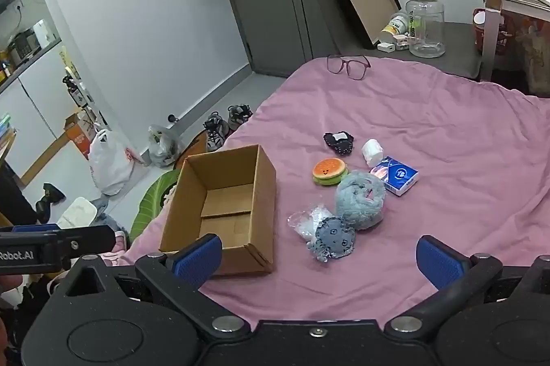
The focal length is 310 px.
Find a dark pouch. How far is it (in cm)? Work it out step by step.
Location: (339, 141)
Edge pixels: (326, 143), (353, 143)
Span in pixels = 353 - 326 = 27 px
Real span ≈ 5.4 cm
Distance from the camera = focal length · real span / span in pixels = 310 · 5.4 / 27 = 62.0 cm
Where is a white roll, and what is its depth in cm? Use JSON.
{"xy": [372, 149], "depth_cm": 54.9}
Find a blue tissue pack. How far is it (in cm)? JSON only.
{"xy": [398, 177], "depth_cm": 49.5}
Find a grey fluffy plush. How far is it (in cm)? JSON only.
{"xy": [359, 198], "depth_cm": 43.7}
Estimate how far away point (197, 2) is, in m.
1.412
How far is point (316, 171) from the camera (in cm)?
54.7
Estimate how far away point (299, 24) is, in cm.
149.3
